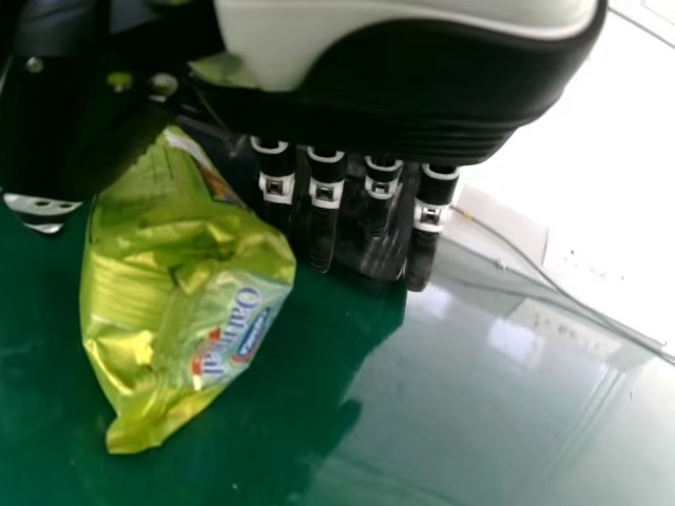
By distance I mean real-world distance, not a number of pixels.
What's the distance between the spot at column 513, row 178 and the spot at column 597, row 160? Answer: 18.3 centimeters
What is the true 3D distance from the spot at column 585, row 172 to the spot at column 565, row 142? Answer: 7.3 centimeters
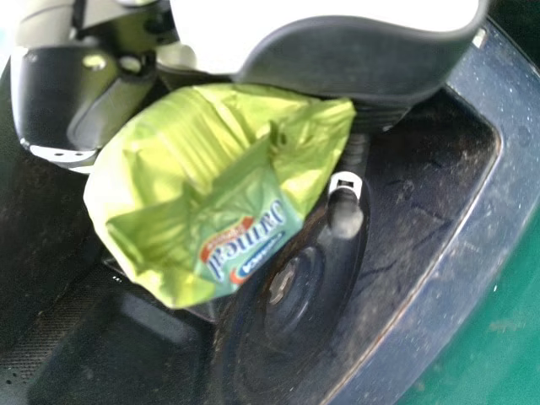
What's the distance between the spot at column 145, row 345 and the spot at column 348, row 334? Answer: 27.6 centimeters
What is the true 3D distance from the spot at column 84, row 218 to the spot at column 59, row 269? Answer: 6.0 centimeters
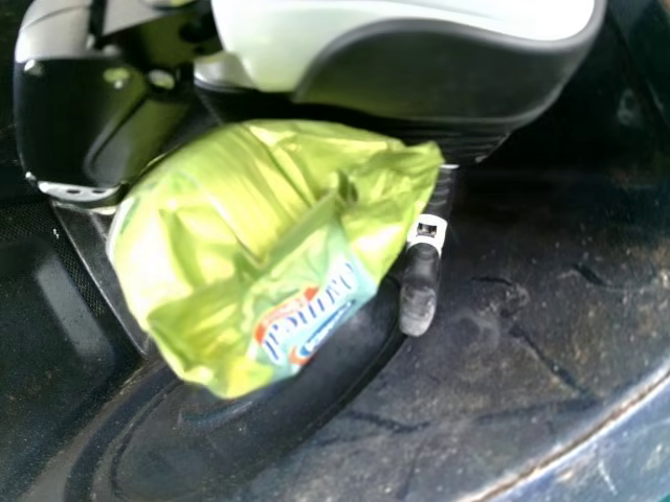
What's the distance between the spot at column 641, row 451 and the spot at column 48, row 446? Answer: 29.7 centimeters
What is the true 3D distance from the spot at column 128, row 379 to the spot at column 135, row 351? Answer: 4.0 centimeters
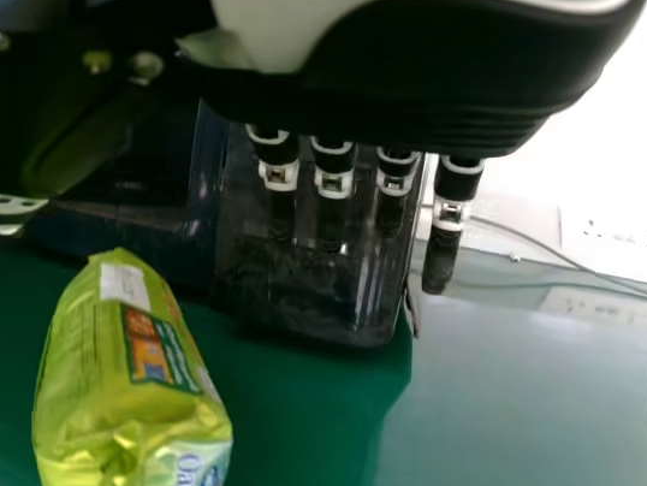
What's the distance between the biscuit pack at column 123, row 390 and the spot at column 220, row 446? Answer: 2.8 centimeters
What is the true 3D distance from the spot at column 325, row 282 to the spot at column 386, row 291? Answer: 3.3 centimeters
